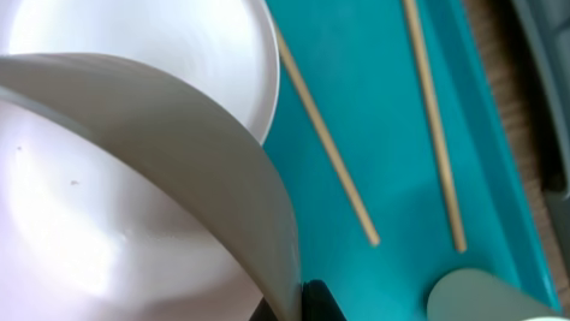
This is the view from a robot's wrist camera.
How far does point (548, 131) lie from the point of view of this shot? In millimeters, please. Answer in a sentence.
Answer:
Relative to the camera, point (548, 131) sits at a depth of 255 mm.
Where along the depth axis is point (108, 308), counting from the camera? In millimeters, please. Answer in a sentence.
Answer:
Seen from the camera, point (108, 308) lies at a depth of 127 mm.
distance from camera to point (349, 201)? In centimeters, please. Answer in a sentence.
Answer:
Seen from the camera, point (349, 201) lies at a depth of 27 cm.
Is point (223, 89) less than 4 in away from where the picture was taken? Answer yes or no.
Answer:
No.
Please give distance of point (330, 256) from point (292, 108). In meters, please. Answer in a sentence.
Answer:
The 3D distance between point (330, 256) and point (292, 108) comes to 0.11 m.
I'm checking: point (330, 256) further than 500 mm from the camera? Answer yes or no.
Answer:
No.
